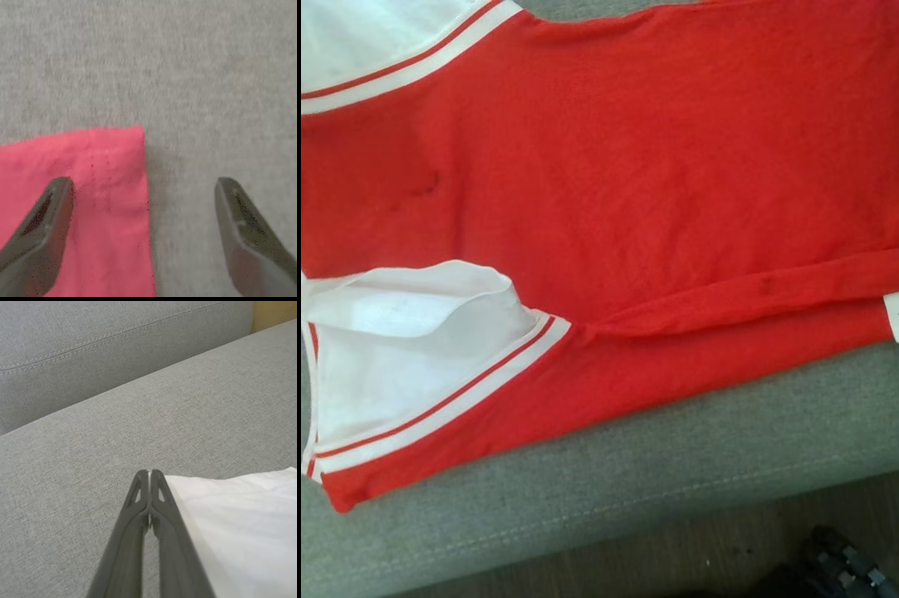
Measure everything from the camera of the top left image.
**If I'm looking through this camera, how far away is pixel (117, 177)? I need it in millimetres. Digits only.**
114

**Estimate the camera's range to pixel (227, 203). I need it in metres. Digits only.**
0.098

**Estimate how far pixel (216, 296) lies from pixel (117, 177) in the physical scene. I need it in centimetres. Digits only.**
4.8

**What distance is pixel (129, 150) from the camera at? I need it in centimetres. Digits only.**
11.7

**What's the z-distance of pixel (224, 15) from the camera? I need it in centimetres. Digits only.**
15.1

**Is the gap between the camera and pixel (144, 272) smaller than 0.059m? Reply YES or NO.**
NO.

